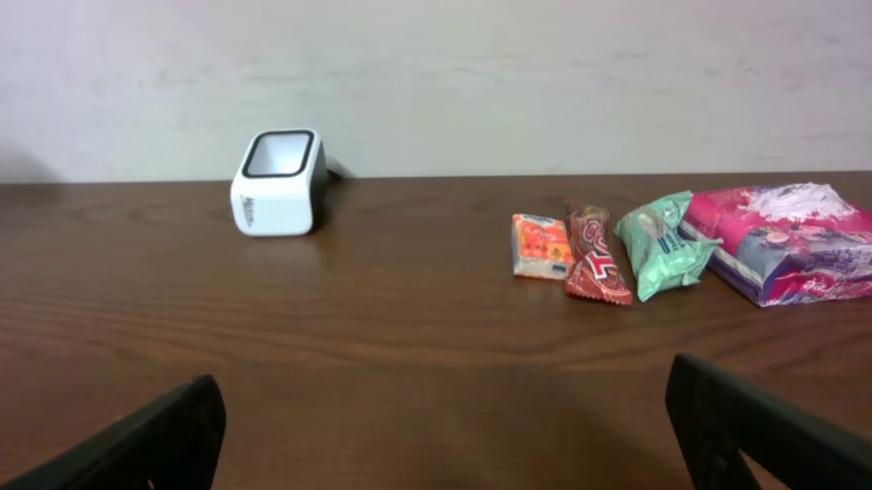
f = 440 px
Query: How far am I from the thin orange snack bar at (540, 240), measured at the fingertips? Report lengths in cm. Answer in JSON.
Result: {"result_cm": 32.9}
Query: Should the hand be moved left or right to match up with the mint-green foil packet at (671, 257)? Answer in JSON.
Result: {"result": "right"}
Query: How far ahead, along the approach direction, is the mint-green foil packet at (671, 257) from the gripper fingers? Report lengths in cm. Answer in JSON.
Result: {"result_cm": 25.5}
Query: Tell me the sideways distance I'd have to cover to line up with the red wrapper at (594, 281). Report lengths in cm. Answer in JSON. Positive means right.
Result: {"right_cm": 13.2}
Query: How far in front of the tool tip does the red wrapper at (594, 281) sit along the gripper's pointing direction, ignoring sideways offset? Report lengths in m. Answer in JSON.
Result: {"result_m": 0.247}
